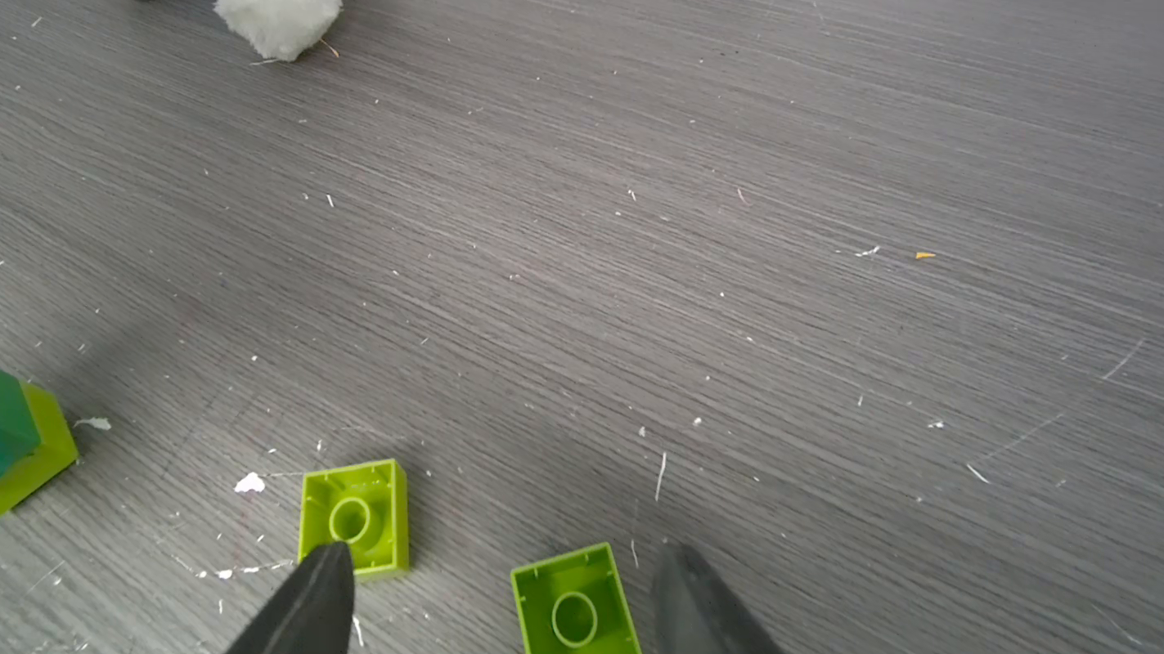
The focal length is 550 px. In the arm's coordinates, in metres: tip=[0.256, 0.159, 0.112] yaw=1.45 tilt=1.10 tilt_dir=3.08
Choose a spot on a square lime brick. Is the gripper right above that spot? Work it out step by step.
Square lime brick: at (577, 625)
Where the gripper would land: (543, 619)
Error right in the picture ≈ 0.010 m
Error up in the picture ≈ -0.001 m
Picture right, in the arm's axes = (cos(yaw), sin(yaw)) = (cos(1.45), sin(1.45)) = (0.121, 0.993)
Picture up, in the arm's axes = (-sin(yaw), cos(yaw)) = (-0.993, 0.121)
Move = error right * picture right + error up * picture up = 0.010 * (0.121, 0.993) + (-0.001) * (-0.993, 0.121) = (0.002, 0.010) m
Goal = tip + move = (0.256, 0.159) + (0.002, 0.010) = (0.258, 0.169) m
Distance to move = sqrt(0.002^2 + 0.010^2) = 0.010 m
Lined up (within 0.02 m)? 0.010 < 0.02, so yes
